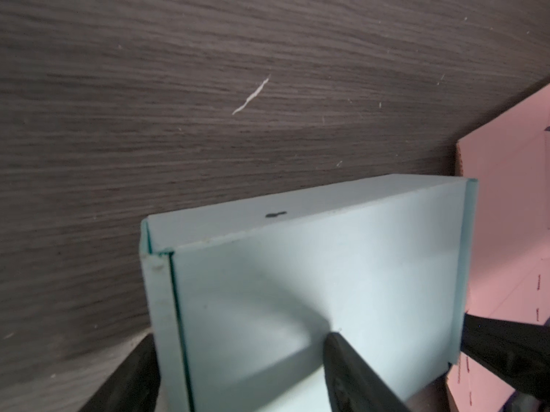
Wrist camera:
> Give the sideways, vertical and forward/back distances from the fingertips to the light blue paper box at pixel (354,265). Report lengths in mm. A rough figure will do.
44 mm to the right, 28 mm up, 13 mm forward
